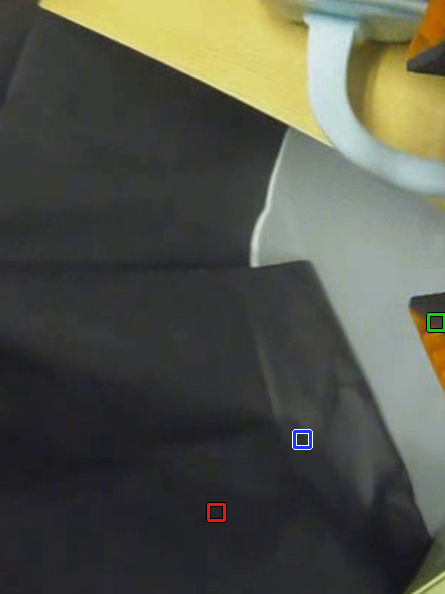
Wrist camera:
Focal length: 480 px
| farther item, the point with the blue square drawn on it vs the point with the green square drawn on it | The point with the blue square drawn on it. |
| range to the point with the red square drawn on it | 539 mm. |
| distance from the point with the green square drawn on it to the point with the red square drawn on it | 498 mm. |
